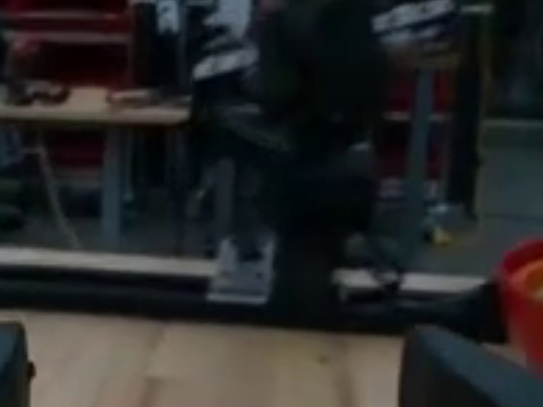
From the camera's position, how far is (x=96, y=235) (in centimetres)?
349.9

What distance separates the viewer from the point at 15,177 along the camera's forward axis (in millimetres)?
3715

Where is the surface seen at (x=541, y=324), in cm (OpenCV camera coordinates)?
(14.3, 6.5, 50.6)

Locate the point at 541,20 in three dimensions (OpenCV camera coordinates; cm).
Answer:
(146.7, -100.7, 521.4)

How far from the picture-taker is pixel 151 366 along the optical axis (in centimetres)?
65.8

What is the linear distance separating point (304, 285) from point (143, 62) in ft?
9.538

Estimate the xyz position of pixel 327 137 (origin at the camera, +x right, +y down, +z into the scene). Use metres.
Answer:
(0.041, -0.052, 0.726)

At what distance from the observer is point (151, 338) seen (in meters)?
0.708

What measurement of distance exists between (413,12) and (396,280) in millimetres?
287

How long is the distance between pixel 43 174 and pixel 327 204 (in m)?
2.897

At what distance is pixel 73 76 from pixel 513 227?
2.005 metres

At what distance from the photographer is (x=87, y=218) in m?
3.583

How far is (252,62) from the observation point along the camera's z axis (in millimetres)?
612

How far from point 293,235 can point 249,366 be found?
13.0cm

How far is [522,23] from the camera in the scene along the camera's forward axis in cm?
521.2

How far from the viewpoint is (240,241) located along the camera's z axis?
0.864m

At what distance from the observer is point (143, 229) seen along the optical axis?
3548 mm
